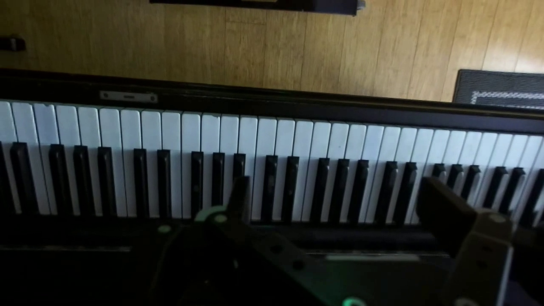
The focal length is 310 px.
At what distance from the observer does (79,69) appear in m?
1.090

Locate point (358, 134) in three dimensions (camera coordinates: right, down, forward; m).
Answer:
(0.110, -0.025, 0.401)

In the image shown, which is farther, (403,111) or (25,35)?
(25,35)

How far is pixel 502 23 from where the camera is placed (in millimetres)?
1134

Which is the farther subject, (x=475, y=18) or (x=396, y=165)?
(x=475, y=18)

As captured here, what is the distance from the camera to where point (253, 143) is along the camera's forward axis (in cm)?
39.7

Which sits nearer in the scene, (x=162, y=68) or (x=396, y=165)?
(x=396, y=165)

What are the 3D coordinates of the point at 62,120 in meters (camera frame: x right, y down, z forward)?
(-0.248, -0.039, 0.368)

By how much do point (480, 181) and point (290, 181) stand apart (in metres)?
0.280

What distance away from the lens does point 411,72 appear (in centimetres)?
116.4

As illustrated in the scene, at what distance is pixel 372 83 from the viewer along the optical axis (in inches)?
46.01

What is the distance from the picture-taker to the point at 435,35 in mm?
1127

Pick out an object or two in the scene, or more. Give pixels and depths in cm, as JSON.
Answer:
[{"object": "white keys", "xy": [301, 140], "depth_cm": 39.8}]

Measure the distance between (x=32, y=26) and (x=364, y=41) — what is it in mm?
1128

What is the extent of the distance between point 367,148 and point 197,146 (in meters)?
0.220

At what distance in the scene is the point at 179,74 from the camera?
111.9 cm

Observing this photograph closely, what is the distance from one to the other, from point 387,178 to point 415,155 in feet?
0.161

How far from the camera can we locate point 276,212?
430 millimetres
